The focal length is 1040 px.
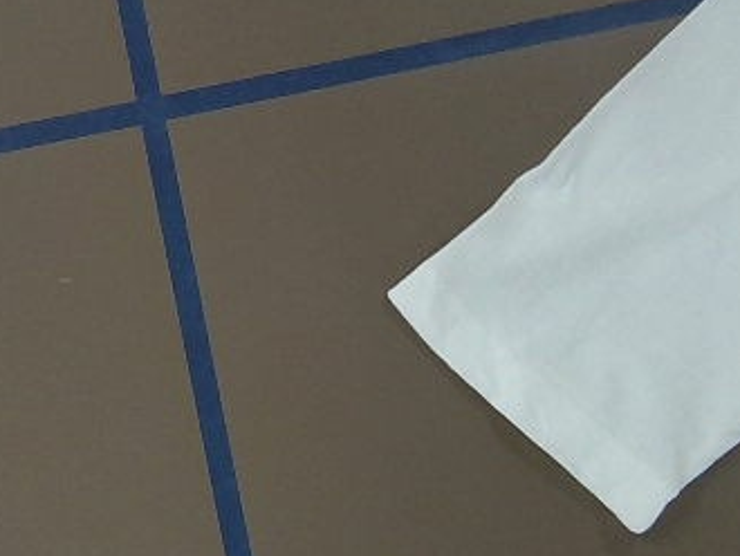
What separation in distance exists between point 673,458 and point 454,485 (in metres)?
0.084

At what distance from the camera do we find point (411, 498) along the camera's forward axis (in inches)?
15.82

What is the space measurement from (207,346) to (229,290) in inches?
0.93

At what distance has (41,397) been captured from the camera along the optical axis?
1.302 feet

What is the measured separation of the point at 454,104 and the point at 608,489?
0.530ft

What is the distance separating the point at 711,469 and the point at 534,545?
0.074m

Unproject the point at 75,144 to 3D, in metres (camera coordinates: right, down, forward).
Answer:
(-0.116, -0.053, 0.407)

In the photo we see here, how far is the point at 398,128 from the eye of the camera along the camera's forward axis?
41.6 cm

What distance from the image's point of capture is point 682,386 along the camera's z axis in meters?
0.409

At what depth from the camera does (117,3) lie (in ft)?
1.358

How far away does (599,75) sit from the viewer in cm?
42.3

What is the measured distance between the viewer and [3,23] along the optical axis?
1.346ft

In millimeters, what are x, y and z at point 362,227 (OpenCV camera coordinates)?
(-3, -20, 411)

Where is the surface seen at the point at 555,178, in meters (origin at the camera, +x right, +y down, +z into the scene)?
(0.072, -0.039, 0.416)

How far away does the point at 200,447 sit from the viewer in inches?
15.70

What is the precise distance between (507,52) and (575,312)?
10.6 cm

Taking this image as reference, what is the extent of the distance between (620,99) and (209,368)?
19.3 centimetres

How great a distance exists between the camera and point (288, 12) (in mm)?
418
